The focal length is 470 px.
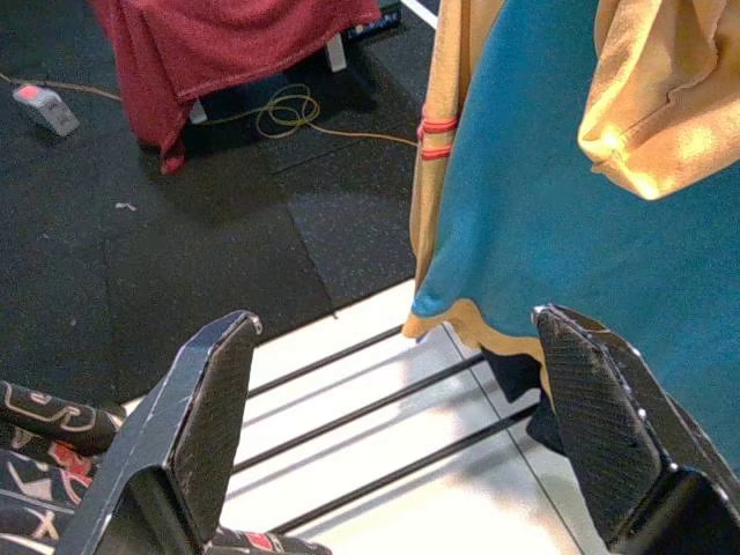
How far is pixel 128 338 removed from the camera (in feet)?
3.218

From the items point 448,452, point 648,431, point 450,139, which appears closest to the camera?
point 648,431

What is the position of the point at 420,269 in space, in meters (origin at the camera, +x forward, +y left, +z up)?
(0.538, -0.057, 0.007)

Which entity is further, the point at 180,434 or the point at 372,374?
the point at 372,374

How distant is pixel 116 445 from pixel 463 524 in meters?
0.791

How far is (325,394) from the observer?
2.847ft

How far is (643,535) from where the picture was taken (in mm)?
71

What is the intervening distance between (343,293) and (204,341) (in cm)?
89.4

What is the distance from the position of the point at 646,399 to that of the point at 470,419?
0.801 meters

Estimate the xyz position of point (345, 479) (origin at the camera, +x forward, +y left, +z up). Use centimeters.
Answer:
(79.4, 4.3, -34.5)

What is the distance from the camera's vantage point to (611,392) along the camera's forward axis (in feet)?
0.256

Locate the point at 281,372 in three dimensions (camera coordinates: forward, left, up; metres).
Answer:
(0.902, 0.172, -0.185)

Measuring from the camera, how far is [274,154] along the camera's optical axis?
4.210 feet

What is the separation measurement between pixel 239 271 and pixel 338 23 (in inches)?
24.57

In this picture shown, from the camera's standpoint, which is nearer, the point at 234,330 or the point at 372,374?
the point at 234,330

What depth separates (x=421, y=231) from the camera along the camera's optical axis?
50.0cm

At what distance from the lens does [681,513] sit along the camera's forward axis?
67 mm

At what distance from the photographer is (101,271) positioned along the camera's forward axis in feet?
3.590

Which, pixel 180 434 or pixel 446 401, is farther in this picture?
pixel 446 401

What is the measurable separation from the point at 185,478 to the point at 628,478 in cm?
6.8

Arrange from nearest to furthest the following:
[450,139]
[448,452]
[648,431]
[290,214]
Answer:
[648,431]
[450,139]
[448,452]
[290,214]

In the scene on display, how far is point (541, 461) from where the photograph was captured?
30.96 inches

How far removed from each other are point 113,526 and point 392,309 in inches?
35.24
